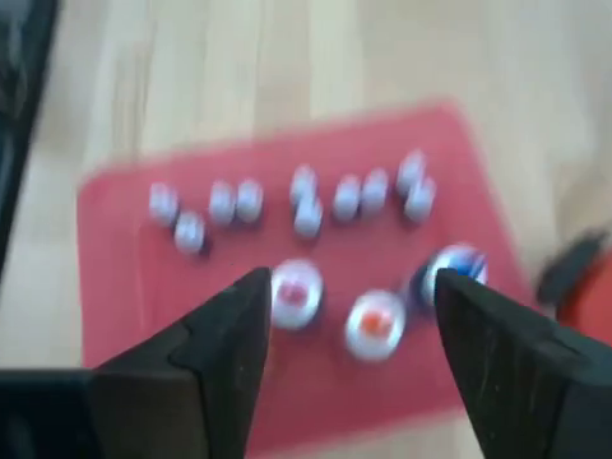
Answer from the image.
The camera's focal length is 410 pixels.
Depth-wise, which is further back, the spot at (154, 344) or the spot at (425, 135)? Tell me briefly.

The spot at (425, 135) is further away.

Depth estimate for the spot at (72, 276), please. Tell me briefly.

Close to 31 cm.

Checking: how far is the spot at (570, 367) from my camera right now? Tell me briefly.

6 cm, roughly.

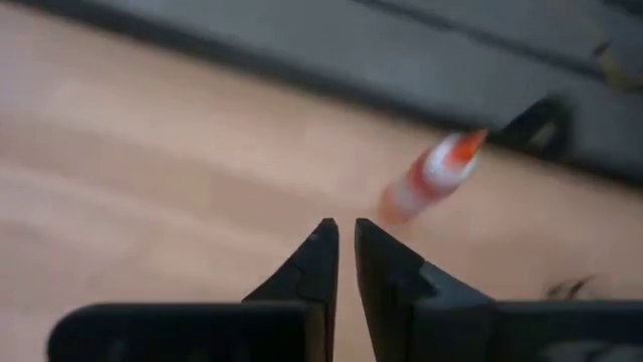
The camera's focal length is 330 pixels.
Depth estimate for the spot at (136, 115), please. Tell me briefly.

Close to 29 cm.

Checking: how far is the spot at (222, 95) from my camera right now? Tell me briefly.

31 cm, roughly.

